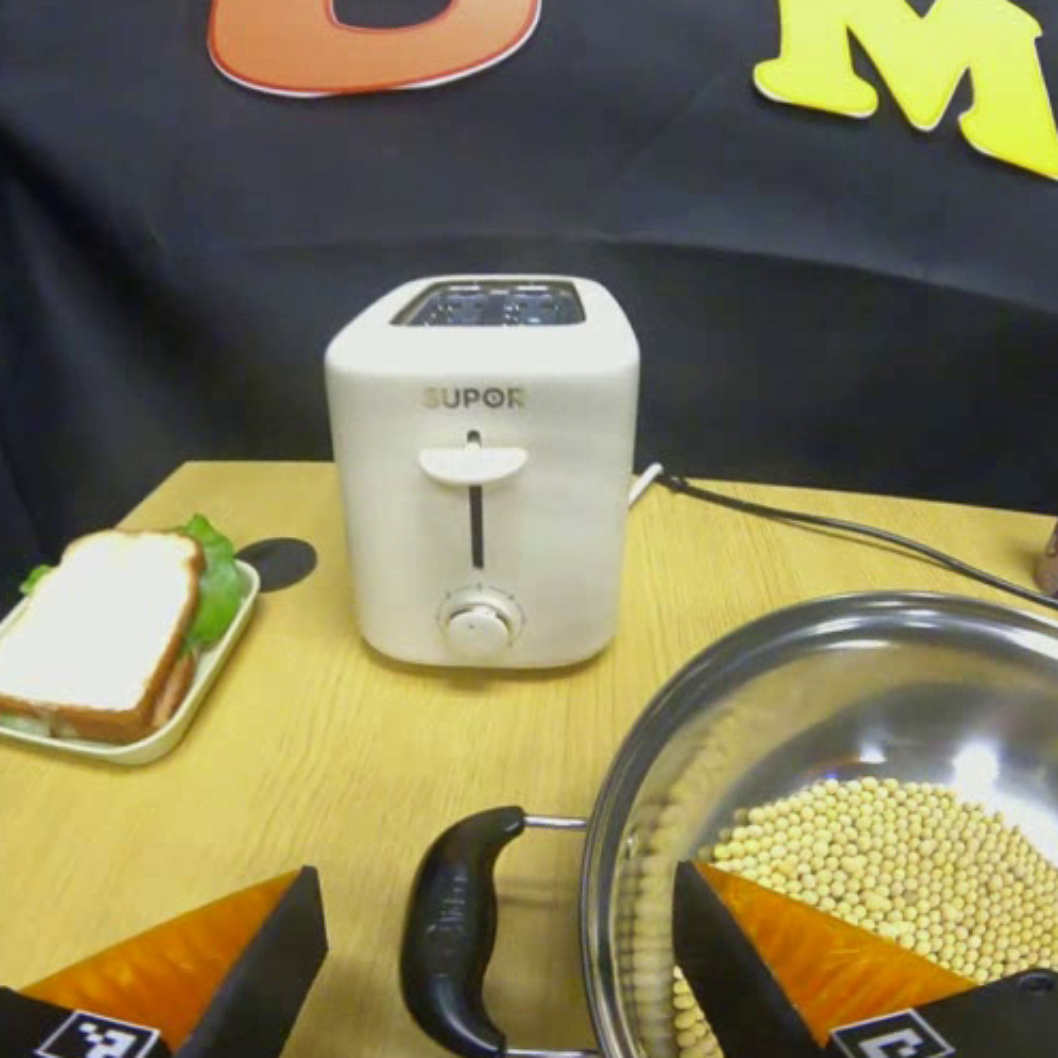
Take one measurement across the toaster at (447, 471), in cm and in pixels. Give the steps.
Real size: about 10.9 cm
Edge pixels: (338, 471), (630, 471)
Apparent size = 630 - 338 = 292 px
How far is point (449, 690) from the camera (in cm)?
29.8
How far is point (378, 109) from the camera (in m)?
0.382
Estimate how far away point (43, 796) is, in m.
0.227
